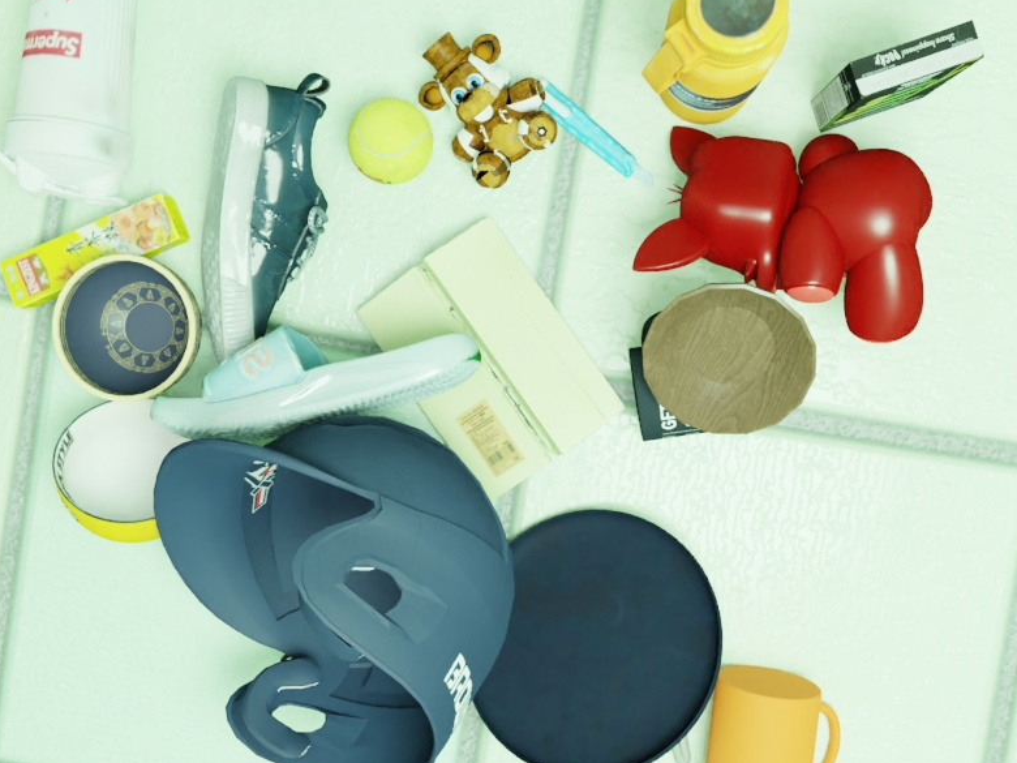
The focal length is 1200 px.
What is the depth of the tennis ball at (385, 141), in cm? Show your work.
Edge pixels: (390, 98), (390, 184)
Actual size: about 6.6 cm
Size in the image = 184 - 98 = 86 px
Distance from the camera = focal length * actual size / size in the image = 1200 * 6.6 / 86 = 92.1 cm
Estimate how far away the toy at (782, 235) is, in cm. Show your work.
Edge pixels: (647, 234), (922, 314)
Actual size: about 20.5 cm
Size in the image = sqrt((922 - 647)^2 + (314 - 234)^2) = 286 px
Distance from the camera = focal length * actual size / size in the image = 1200 * 20.5 / 286 = 86.0 cm
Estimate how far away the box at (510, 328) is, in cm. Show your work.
Edge pixels: (419, 262), (558, 456)
Actual size: about 18.5 cm
Size in the image = sqrt((558 - 419)^2 + (456 - 262)^2) = 239 px
Distance from the camera = focal length * actual size / size in the image = 1200 * 18.5 / 239 = 92.9 cm
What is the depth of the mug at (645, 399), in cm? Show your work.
Edge pixels: (648, 317), (689, 434)
Actual size: about 9.2 cm
Size in the image = sqrt((689 - 648)^2 + (434 - 317)^2) = 124 px
Distance from the camera = focal length * actual size / size in the image = 1200 * 9.2 / 124 = 89.0 cm
